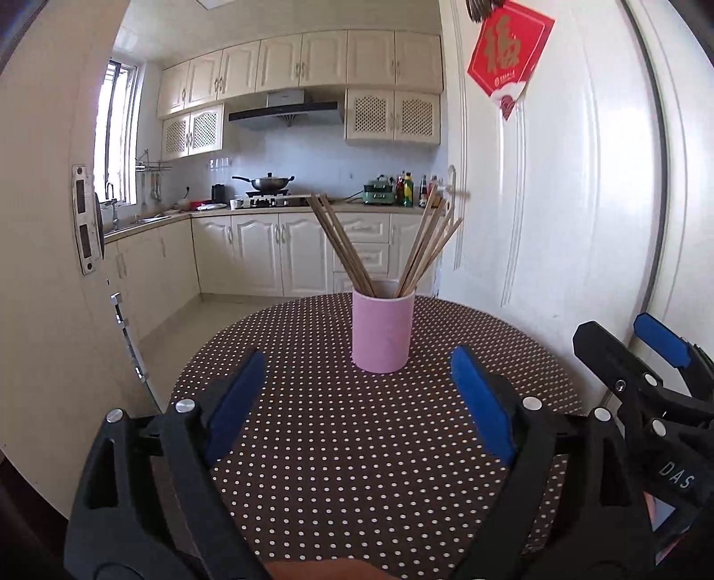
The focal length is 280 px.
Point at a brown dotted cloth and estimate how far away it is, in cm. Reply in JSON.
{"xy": [346, 461], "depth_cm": 22.0}
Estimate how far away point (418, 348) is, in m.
0.412
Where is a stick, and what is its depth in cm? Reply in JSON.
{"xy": [435, 254], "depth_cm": 33.9}
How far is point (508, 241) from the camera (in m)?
0.622
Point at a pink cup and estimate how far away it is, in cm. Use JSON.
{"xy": [380, 321], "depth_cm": 32.6}
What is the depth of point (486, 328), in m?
0.463
